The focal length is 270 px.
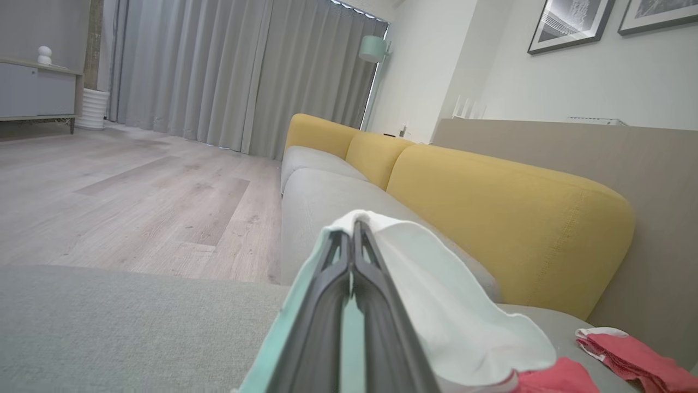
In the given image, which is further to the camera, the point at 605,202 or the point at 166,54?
the point at 166,54

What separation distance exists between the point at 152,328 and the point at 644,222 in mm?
1153

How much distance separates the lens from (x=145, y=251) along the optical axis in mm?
951

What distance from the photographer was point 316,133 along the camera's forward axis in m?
2.723

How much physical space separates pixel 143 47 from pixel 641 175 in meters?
4.143

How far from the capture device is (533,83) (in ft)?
4.890

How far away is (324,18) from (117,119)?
2.704 m

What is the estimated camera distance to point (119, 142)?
7.330ft

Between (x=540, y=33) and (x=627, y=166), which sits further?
(x=540, y=33)

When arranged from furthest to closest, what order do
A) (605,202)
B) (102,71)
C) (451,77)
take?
(102,71)
(451,77)
(605,202)

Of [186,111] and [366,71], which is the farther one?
[366,71]

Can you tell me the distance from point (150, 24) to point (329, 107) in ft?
7.108

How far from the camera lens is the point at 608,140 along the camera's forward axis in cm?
85.7

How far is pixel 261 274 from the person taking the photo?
40.44 inches

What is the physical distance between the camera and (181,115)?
3131 millimetres

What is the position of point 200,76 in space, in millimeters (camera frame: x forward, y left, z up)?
(3052, 1734, 1538)

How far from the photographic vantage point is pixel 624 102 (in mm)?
1048

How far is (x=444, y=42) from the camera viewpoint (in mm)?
1988

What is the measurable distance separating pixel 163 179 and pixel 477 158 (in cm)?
182.9

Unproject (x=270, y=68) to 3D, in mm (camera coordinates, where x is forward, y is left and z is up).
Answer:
(3205, 949, 1693)

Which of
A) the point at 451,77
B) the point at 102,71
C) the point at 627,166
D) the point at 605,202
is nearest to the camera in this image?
the point at 605,202

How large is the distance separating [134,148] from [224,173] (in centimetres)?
78.9

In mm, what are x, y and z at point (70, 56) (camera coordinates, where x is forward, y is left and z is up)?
(2206, 2486, 1349)
